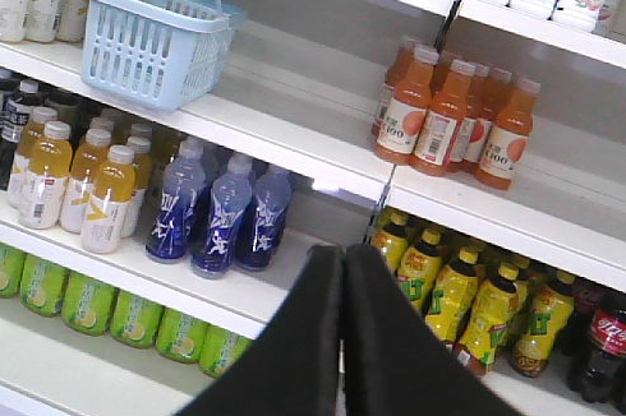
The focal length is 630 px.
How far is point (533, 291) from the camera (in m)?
1.115
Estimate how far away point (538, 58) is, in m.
1.204
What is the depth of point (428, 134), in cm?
103.8
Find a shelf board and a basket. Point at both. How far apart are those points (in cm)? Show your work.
Shelf board: at (615, 52), depth ≈ 83.7 cm
Basket: at (157, 36), depth ≈ 89.7 cm
Gap across the image ≈ 62.1 cm
Depth gap = 89.7 - 83.7 = 6.0 cm
Straight-line distance = √(gap across the image² + depth gap²) = √(62.1² + 6.0²) = 62.4 cm
